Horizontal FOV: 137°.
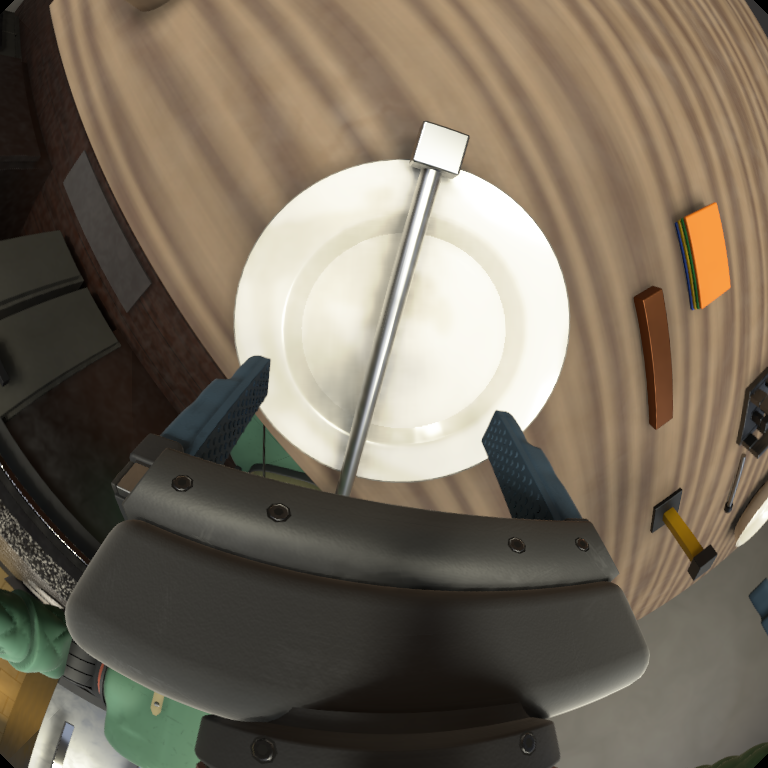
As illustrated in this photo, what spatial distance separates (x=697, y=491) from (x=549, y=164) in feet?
1.871

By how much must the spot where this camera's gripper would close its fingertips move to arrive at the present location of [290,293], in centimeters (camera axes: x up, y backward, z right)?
(7.3, -6.4, -6.6)

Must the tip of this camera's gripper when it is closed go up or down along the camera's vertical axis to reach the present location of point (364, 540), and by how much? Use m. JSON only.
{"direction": "down", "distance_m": 0.020}

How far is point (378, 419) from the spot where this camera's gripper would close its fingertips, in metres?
0.119

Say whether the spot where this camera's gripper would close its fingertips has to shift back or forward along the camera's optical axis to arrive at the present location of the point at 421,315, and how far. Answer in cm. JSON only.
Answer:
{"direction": "forward", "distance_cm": 7.9}

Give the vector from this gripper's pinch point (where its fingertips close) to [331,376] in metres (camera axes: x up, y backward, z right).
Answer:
(0.015, -0.101, -0.041)

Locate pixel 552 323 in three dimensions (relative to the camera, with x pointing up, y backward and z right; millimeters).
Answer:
(46, -219, 129)

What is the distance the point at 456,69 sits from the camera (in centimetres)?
15.1

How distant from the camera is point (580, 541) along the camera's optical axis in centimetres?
6.3

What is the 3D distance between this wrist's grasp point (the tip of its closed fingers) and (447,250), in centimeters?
12.7

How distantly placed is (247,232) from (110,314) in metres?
1.366

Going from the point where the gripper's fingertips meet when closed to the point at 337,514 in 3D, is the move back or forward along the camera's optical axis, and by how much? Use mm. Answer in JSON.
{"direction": "back", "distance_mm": 94}

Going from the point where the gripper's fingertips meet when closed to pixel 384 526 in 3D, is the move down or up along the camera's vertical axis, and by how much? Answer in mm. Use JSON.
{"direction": "down", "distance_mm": 19}

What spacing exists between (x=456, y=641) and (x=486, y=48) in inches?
12.60

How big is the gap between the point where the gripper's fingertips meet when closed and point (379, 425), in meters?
0.122

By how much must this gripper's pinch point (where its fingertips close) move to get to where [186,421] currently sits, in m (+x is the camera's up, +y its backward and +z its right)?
(-0.003, 0.066, -0.061)

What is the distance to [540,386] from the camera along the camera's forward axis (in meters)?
0.242

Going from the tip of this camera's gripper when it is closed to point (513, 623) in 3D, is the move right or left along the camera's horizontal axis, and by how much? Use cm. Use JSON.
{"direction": "right", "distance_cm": 2.3}

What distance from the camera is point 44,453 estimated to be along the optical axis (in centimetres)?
56.6

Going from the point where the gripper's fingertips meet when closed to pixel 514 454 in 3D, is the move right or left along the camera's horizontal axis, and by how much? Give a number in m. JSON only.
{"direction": "right", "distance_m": 0.055}
